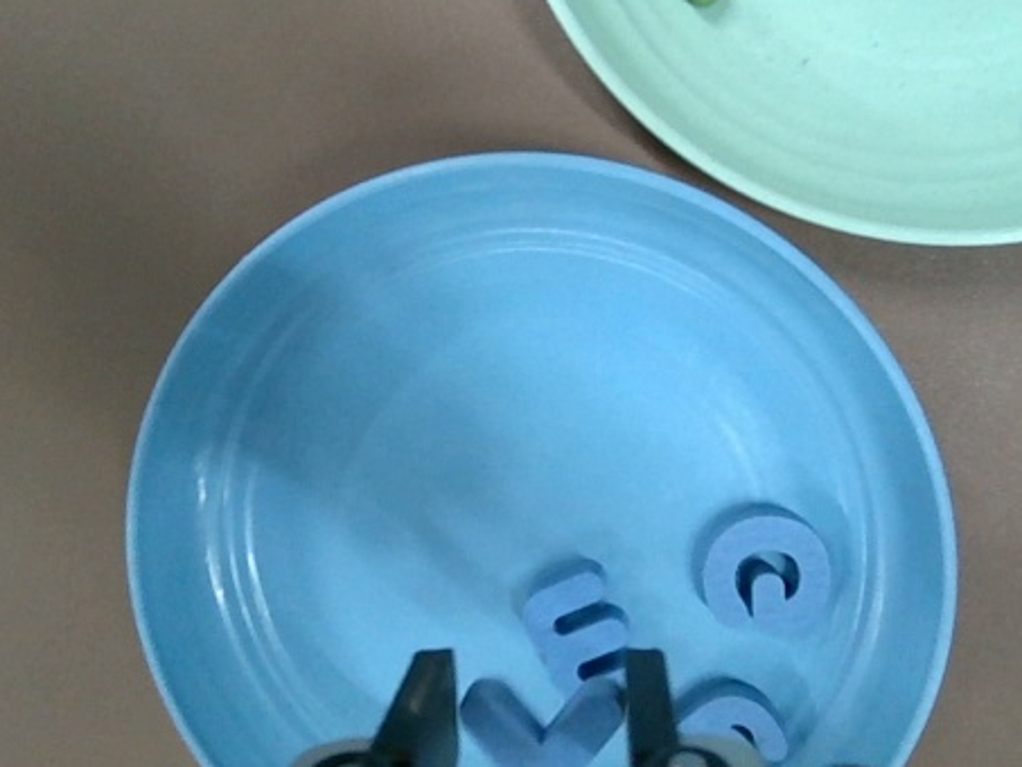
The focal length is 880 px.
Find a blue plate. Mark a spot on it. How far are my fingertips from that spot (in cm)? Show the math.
Where the fingertips would meet: at (538, 693), depth ≈ 16.4 cm
Blue plate: at (497, 366), depth ≈ 22.4 cm
Forward = object depth − fingertip depth = 22.4 − 16.4 = 6.0 cm
Right of the fingertips ≈ -1.4 cm
Down from the fingertips ≈ -6.2 cm
Distance = √(forward² + right² + down²) = √(6.0² + (-1.4)² + (-6.2)²) = 8.7 cm
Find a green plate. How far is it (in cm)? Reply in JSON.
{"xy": [1000, 34], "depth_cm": 19.8}
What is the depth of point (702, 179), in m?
0.212
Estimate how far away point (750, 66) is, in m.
0.201
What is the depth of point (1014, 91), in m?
0.199
